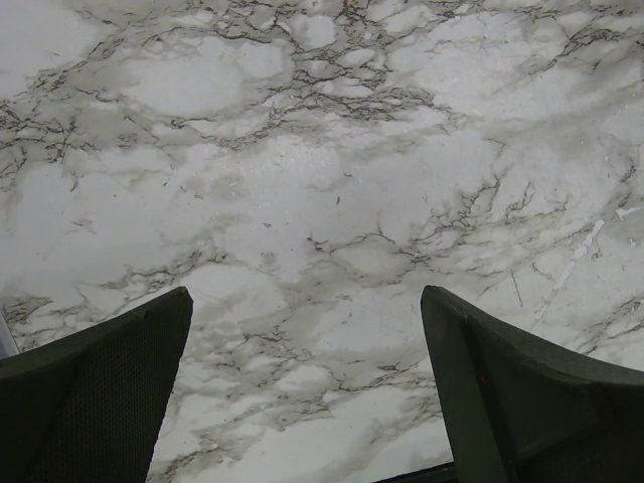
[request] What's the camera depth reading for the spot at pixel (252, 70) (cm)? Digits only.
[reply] 27.4
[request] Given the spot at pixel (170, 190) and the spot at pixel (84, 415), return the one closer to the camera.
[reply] spot at pixel (84, 415)
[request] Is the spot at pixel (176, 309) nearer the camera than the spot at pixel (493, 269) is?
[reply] Yes
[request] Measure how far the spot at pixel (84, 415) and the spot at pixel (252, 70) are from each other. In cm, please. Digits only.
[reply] 24.9
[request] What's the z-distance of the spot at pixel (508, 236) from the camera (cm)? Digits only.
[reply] 30.0
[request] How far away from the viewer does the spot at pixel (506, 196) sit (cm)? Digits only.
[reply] 29.4
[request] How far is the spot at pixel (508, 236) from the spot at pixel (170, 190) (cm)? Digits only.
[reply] 25.6
